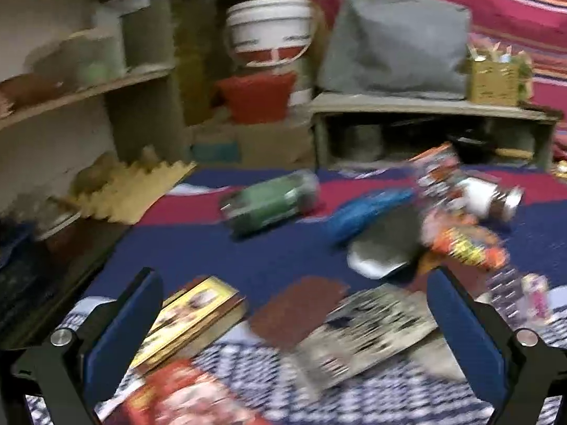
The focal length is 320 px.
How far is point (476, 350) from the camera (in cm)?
6.9
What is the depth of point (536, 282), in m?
0.249
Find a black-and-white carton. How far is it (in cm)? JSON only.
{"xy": [366, 337], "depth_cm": 21.8}
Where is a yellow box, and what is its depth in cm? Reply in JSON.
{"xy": [189, 320], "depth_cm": 25.3}
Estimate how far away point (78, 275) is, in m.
0.473
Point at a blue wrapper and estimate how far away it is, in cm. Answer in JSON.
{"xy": [369, 211], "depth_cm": 35.2}
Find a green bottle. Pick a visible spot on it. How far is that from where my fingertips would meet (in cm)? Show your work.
Where the fingertips would meet: pixel (292, 265), depth ≈ 13.1 cm
Green bottle: pixel (269, 200), depth ≈ 40.9 cm
Forward = object depth − fingertip depth = 40.9 − 13.1 = 27.8 cm
Right of the fingertips ≈ -2.9 cm
Down from the fingertips ≈ -1.0 cm
Total distance = √(forward² + right² + down²) = √(27.8² + (-2.9)² + (-1.0)²) = 28.0 cm
